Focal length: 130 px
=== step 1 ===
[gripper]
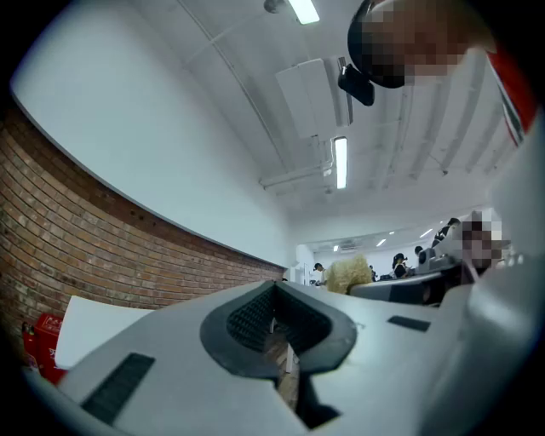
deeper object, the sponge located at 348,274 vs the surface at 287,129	the surface at 287,129
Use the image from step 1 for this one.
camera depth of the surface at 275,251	2.7 m
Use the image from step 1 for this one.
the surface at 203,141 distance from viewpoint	1.2 m
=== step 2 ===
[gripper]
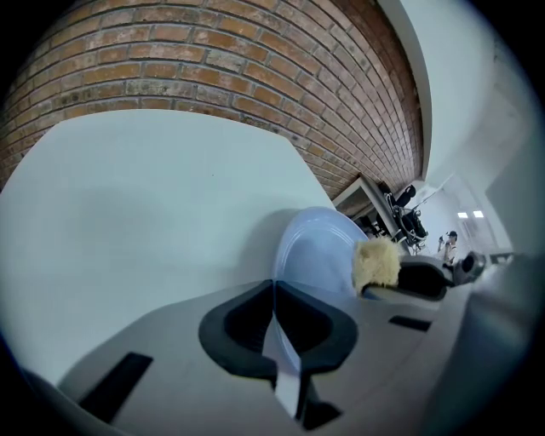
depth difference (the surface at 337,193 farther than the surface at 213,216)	1.0 m
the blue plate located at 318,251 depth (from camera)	0.2 m
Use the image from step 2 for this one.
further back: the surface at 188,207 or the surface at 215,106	the surface at 215,106
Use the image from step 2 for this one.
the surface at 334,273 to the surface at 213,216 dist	0.2 m
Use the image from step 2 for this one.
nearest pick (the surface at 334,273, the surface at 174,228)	the surface at 174,228
